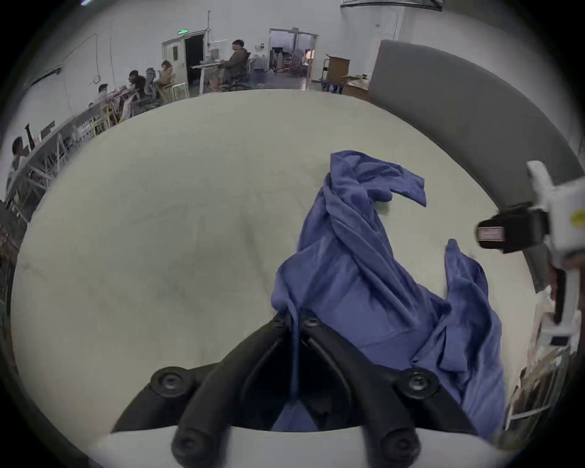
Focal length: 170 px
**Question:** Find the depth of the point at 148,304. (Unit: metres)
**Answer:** 0.127 metres

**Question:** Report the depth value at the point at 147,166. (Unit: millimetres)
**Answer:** 254 millimetres

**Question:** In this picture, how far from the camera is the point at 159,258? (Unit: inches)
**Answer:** 6.2 inches

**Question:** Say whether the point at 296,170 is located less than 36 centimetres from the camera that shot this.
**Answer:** Yes

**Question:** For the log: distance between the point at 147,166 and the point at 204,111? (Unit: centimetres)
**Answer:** 35.6 centimetres

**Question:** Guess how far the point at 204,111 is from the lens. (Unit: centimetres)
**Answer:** 45.8 centimetres

